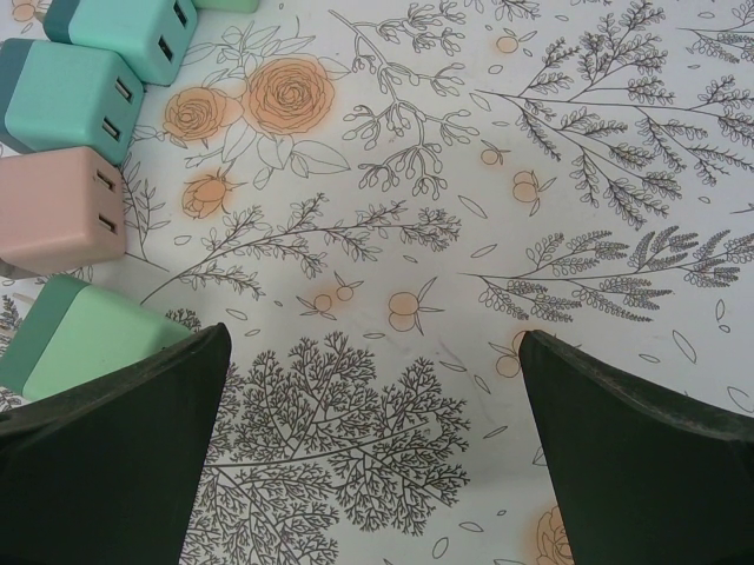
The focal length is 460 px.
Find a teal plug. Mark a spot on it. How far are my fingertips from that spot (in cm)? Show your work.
Where the fingertips would meet: pixel (373, 340), depth: about 14.9 cm
Teal plug: pixel (66, 94), depth: about 17.2 cm
Forward = object depth - fingertip depth = 17.2 - 14.9 = 2.3 cm
Right of the fingertips: about -11.6 cm
Down from the fingertips: about -8.9 cm
Total distance = sqrt(forward^2 + right^2 + down^2) = sqrt(2.3^2 + (-11.6)^2 + (-8.9)^2) = 14.8 cm
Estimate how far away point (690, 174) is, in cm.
18.2
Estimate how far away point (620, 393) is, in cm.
9.2
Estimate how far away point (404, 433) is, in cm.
16.3
